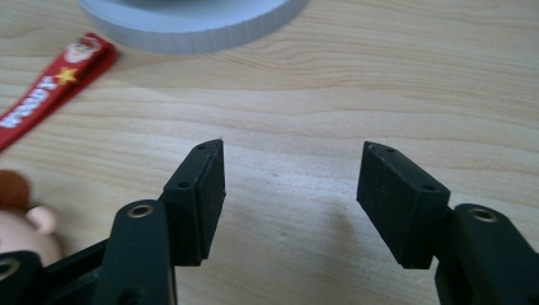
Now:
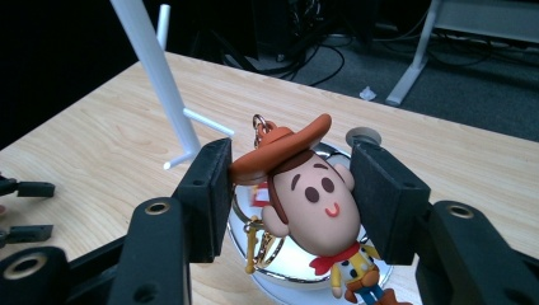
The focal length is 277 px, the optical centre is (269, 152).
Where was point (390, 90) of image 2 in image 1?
out of view
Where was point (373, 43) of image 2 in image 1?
out of view
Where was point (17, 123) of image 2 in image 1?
out of view
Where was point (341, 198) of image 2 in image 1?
moved
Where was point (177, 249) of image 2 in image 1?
on the gripper
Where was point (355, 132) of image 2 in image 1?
out of view
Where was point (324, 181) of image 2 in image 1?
moved
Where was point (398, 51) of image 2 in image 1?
out of view
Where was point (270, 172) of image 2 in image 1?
moved
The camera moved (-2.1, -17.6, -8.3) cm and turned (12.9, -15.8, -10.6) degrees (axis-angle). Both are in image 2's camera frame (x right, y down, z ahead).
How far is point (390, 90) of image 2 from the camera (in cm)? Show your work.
Same point in image 1: out of view, so can't triangulate
Estimated depth ≈ 143.2 cm
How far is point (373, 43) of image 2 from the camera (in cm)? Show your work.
Same point in image 1: out of view, so can't triangulate
Estimated depth ≈ 175.7 cm
